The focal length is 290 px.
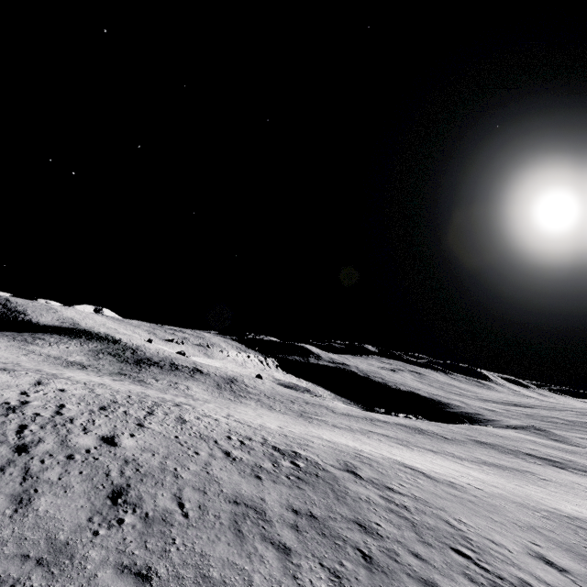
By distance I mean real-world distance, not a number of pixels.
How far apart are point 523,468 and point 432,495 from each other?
30288 millimetres

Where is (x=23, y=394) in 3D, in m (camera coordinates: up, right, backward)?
(-5.97, -15.92, -17.30)

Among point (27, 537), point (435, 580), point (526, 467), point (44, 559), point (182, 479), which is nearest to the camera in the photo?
point (44, 559)

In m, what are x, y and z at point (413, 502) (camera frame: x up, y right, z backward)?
(-9.76, 5.60, -13.73)

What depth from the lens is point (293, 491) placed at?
1232cm

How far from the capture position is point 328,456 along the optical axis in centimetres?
1838

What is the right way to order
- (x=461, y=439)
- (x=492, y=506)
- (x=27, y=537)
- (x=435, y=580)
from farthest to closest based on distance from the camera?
(x=461, y=439) → (x=492, y=506) → (x=435, y=580) → (x=27, y=537)

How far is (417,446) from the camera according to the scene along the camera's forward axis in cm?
3634

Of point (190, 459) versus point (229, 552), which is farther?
point (190, 459)

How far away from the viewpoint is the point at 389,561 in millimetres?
9062

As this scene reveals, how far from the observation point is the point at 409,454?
92.7 ft

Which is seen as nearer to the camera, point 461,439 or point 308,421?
point 308,421

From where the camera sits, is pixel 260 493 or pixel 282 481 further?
pixel 282 481

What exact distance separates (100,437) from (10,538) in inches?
267

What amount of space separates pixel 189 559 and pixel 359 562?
493cm

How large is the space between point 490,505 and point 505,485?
9.79 metres

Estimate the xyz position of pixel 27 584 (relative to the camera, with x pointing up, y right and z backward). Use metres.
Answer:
(-6.17, -5.63, -6.22)

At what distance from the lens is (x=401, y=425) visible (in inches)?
2042

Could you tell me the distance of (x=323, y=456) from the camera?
1806 centimetres

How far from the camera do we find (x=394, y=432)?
1741 inches

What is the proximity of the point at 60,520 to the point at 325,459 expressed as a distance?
12864 mm

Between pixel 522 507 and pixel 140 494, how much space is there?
64.5 feet

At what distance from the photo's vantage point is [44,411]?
15.5 m
